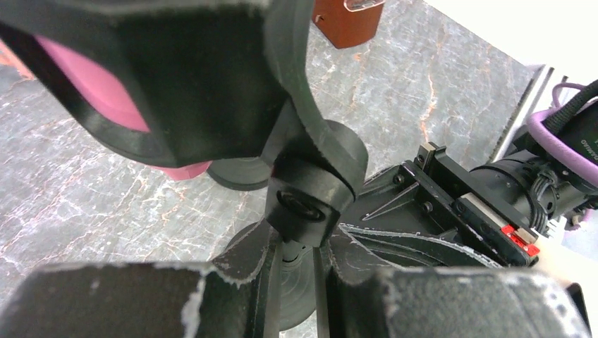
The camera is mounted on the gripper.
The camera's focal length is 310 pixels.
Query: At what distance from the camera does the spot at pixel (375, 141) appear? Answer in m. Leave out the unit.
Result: 0.438
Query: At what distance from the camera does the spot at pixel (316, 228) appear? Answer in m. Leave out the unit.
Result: 0.088
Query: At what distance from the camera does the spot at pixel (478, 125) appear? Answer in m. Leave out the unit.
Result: 0.493
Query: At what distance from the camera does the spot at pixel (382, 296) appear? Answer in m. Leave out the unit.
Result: 0.033
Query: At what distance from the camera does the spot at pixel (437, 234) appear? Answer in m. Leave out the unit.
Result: 0.192
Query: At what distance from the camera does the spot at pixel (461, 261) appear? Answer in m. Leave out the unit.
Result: 0.173
